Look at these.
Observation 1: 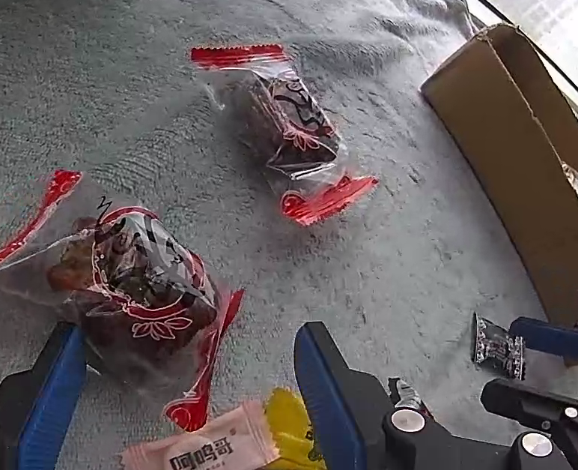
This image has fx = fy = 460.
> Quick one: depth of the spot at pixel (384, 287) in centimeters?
20.4
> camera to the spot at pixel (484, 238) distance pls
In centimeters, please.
28.0
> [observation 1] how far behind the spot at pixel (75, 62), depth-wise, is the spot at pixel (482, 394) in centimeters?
5.2
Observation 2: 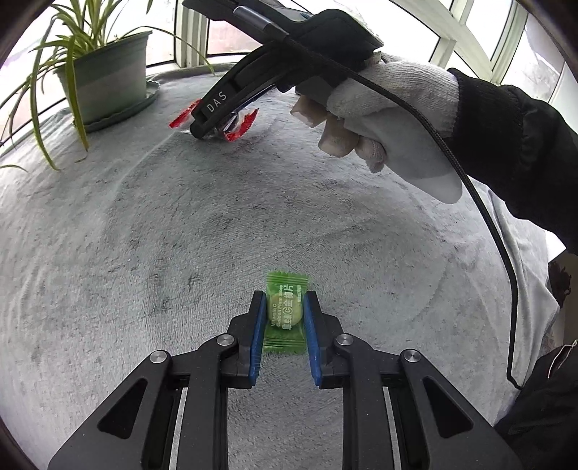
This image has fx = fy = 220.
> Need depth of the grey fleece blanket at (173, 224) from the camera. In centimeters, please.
14.0
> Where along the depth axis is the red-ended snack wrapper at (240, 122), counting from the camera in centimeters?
19.8
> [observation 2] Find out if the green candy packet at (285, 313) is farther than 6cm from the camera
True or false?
true
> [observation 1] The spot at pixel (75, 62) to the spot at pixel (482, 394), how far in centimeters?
23.6
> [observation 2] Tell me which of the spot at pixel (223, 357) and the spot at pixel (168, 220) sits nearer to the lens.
spot at pixel (223, 357)
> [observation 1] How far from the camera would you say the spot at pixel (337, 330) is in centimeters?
17.8
